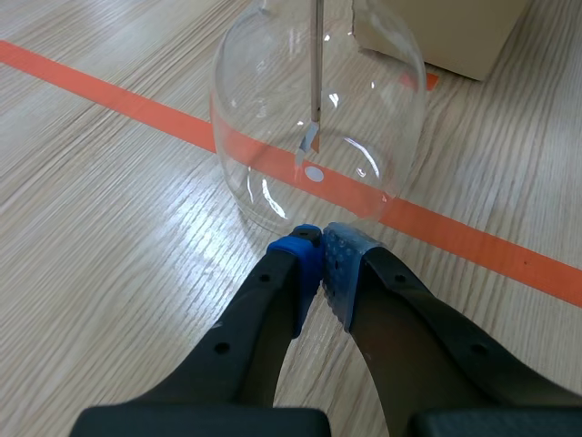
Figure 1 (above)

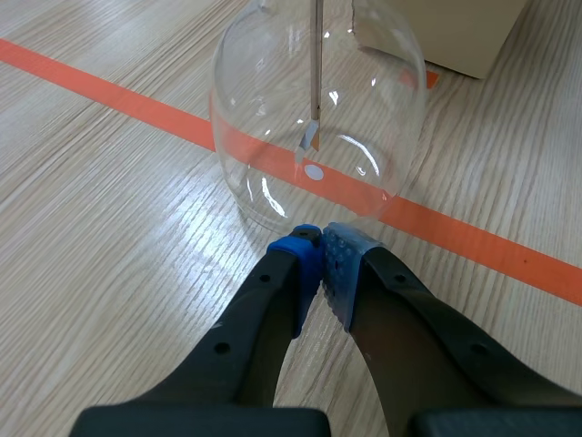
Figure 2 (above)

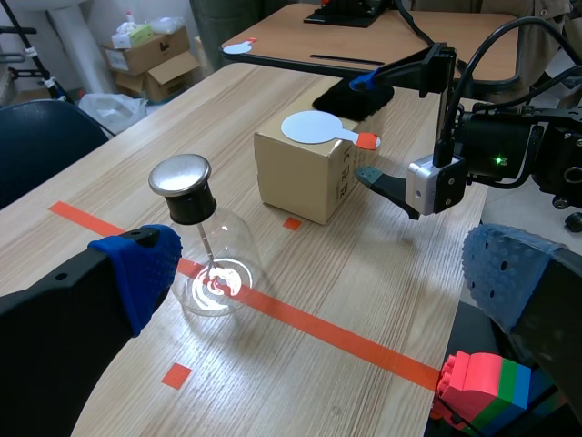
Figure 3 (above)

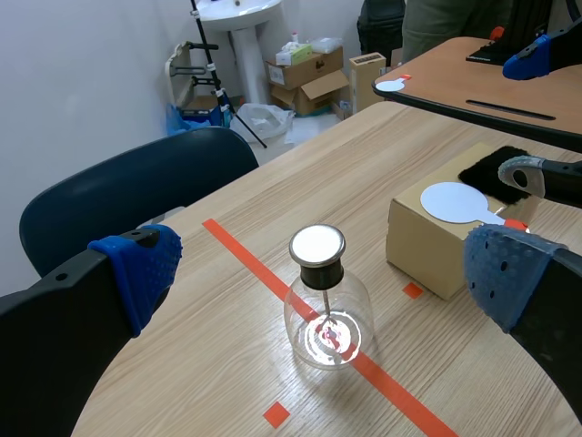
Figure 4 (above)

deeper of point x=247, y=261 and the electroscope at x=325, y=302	point x=247, y=261
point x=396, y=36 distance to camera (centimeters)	231.4
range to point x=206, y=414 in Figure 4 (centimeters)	36.6
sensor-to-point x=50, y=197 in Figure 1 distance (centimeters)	20.4
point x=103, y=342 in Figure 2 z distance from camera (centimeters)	15.9
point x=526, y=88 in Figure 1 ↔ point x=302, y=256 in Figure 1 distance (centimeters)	22.0
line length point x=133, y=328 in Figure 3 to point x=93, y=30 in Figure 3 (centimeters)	261.4
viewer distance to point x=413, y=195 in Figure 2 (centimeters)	19.7
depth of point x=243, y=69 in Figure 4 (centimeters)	237.1
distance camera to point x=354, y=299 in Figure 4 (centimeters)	35.0
